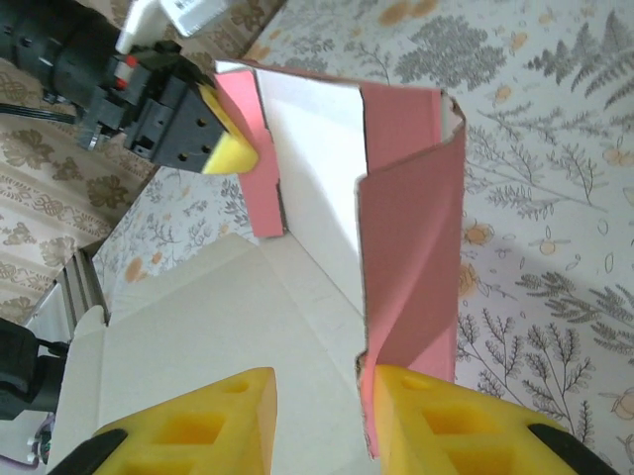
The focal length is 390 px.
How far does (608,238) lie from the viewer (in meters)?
0.241

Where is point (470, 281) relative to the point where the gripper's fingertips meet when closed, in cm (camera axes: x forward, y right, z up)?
(18.6, 10.7, 0.3)

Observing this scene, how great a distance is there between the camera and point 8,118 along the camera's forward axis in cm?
58.4

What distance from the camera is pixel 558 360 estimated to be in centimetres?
22.9

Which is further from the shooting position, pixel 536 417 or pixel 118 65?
pixel 118 65

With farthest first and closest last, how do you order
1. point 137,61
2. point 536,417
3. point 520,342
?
point 520,342, point 137,61, point 536,417

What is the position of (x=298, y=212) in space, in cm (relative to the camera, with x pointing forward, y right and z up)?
(28.1, -1.5, 1.8)

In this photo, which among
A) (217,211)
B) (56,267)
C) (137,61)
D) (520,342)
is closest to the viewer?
(137,61)

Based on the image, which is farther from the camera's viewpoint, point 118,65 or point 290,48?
point 290,48

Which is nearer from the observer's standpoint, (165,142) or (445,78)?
(165,142)

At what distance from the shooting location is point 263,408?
0.076 m

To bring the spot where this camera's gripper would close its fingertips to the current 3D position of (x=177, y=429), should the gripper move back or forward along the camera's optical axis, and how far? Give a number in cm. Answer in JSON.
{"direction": "back", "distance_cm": 2.3}

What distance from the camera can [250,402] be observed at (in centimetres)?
7.2

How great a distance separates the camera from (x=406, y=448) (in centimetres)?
6.1

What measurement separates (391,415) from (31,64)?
283 millimetres

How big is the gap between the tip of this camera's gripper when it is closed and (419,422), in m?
0.033

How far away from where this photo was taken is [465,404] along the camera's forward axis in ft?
0.232

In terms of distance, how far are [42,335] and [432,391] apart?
0.778m

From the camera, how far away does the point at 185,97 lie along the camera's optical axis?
0.803ft

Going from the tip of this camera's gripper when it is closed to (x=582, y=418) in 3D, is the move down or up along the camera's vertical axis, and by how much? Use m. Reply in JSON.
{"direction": "down", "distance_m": 0.065}

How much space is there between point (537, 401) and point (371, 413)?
0.607 ft

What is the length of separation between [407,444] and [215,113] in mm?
239

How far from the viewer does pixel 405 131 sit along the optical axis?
0.090 metres

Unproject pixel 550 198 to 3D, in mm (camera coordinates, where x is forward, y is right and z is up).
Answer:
(271, 163, 27)

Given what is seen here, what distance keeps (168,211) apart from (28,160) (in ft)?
0.866

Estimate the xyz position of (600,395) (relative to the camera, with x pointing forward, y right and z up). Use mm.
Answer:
(211, 155, -87)

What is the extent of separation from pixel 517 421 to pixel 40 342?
1.865ft
